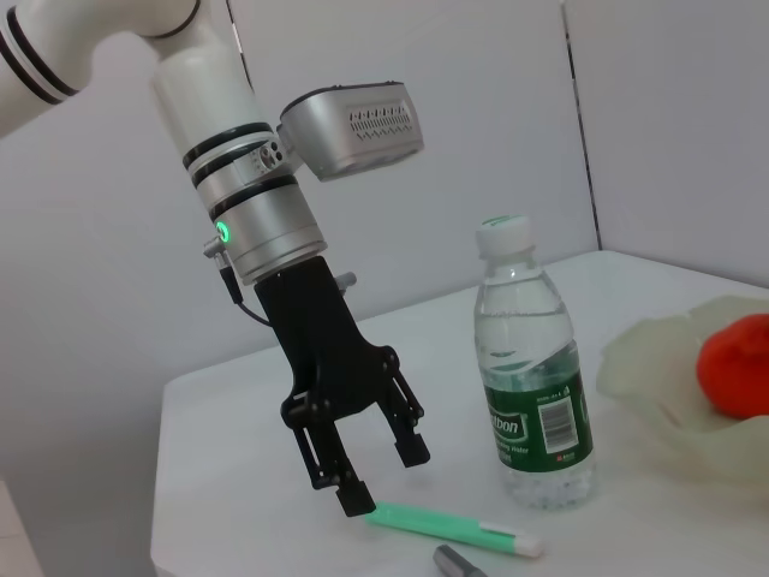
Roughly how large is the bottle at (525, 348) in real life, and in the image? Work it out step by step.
Real size: about 17.9 cm
Edge pixels: (501, 216), (556, 507)
Apparent size = sqrt((556 - 501)^2 + (507 - 216)^2) = 296 px
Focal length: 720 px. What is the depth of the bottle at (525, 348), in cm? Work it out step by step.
Distance from the camera = focal length * real size / apparent size = 720 * 17.9 / 296 = 43.5 cm
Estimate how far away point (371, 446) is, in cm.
58.1
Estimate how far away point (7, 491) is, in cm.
85.7
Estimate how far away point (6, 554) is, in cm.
105.9
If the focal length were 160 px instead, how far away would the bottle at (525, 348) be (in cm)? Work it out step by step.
Distance from the camera = focal length * real size / apparent size = 160 * 17.9 / 296 = 9.7 cm
